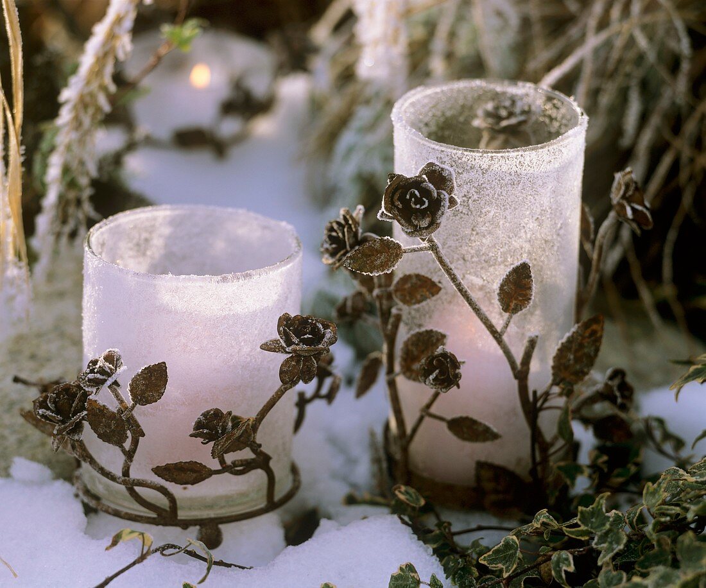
i need the depth for the metal leaf at (577, 352)
Tell me briefly.
Its depth is about 51.7 centimeters.
i need the depth for the metal rose flower at (419, 199)
Tell me briefly.
Its depth is about 45.6 centimeters.
i need the depth for the glass rim at (196, 278)
Tell me briefly.
Its depth is about 48.6 centimeters.
i need the depth for the rust-colored metal decoration at (431, 345)
Tell me briefly.
Its depth is about 51.9 centimeters.
i need the depth for pixel (27, 438)
Tell me briefly.
Its depth is about 56.3 centimeters.
i need the depth for pixel (551, 334)
Tell me briefly.
Its depth is about 54.0 centimeters.
